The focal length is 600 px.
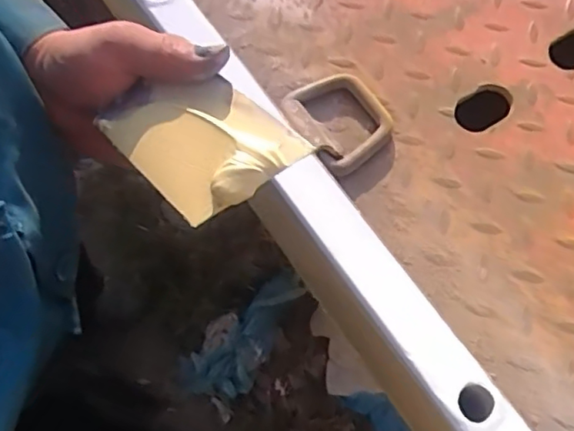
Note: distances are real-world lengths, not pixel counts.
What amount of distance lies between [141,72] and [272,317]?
3.726ft

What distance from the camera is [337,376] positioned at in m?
1.426

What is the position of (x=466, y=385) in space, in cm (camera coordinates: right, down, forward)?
(11.2, 10.6, 37.3)

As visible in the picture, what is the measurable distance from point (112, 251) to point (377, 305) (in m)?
1.161

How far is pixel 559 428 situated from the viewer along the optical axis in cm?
41.3

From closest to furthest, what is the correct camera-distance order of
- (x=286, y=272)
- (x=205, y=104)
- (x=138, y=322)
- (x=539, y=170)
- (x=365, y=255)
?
(x=205, y=104), (x=365, y=255), (x=539, y=170), (x=138, y=322), (x=286, y=272)

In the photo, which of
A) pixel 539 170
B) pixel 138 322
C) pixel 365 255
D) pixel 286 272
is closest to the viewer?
pixel 365 255

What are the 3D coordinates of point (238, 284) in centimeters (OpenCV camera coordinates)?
(-11.7, 16.7, 144.8)

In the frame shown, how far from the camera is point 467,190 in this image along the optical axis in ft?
1.571

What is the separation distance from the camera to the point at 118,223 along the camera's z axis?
144.9 cm

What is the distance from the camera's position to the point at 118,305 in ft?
4.603

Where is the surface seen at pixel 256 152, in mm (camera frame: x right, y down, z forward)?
(-16, -34, 319)

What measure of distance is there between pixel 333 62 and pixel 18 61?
266mm

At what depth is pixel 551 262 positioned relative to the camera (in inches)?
17.97

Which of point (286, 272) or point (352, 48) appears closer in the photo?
point (352, 48)

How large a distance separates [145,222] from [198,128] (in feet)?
3.804

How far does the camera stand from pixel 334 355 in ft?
4.707

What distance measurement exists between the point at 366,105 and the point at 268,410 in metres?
1.060

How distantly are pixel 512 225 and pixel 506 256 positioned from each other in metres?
0.026

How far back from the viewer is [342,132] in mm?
501

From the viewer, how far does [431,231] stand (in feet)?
1.532

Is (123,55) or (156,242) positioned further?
(156,242)

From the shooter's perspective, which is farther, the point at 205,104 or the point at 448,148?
the point at 448,148
